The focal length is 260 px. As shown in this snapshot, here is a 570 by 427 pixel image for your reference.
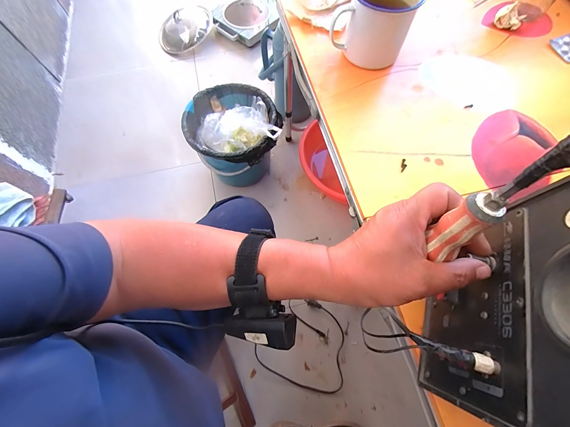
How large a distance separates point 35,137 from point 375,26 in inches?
47.54

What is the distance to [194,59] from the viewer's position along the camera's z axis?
121.9cm

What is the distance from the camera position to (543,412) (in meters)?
0.153

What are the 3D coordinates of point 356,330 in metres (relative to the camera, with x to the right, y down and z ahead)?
(0.212, 0.350, 0.774)

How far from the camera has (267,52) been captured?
2.818 ft

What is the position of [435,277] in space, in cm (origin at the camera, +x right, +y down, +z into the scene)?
(11.6, 5.0, 20.0)

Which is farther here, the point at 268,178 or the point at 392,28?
the point at 268,178

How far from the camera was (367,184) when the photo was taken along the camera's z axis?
37.2 centimetres

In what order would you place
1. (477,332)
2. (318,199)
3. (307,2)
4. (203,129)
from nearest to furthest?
(477,332) < (307,2) < (203,129) < (318,199)

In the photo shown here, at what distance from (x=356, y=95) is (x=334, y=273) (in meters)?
0.329

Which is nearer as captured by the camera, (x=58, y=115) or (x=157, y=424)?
(x=157, y=424)

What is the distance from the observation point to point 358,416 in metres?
0.681

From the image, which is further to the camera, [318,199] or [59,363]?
[318,199]

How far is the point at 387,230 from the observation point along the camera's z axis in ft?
0.681

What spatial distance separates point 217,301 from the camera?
251mm

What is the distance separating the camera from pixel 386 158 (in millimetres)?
380

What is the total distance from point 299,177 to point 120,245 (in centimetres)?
80.0

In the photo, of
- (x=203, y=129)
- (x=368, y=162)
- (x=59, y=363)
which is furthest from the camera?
(x=203, y=129)

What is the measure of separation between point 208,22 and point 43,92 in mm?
742

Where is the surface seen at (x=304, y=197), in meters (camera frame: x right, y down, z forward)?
(0.072, -0.058, 0.963)

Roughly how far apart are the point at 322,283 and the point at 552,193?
0.586 feet

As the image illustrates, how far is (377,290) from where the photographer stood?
208 millimetres

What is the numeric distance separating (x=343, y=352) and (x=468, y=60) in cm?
74.9
